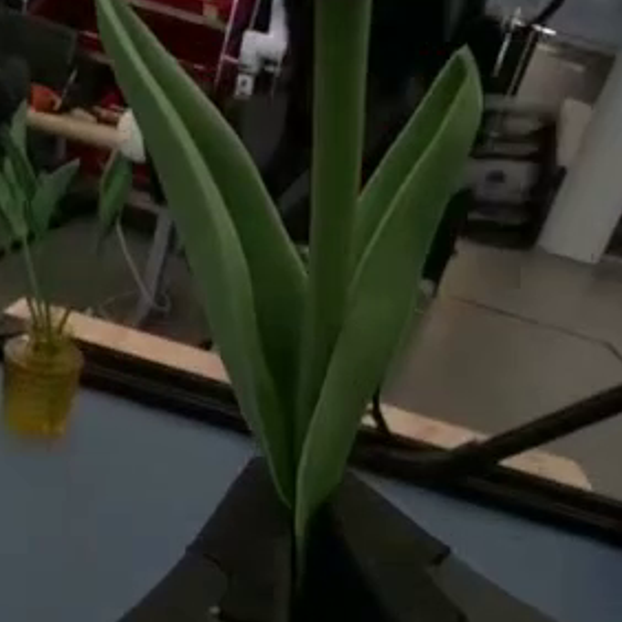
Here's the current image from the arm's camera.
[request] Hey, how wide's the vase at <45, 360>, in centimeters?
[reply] 6.6 cm
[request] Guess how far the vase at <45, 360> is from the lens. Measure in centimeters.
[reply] 63.8 cm
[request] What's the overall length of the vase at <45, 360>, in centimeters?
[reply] 9.5 cm
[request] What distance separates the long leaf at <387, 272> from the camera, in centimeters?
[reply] 9.9 cm
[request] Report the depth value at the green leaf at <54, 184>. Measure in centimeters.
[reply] 53.2 cm
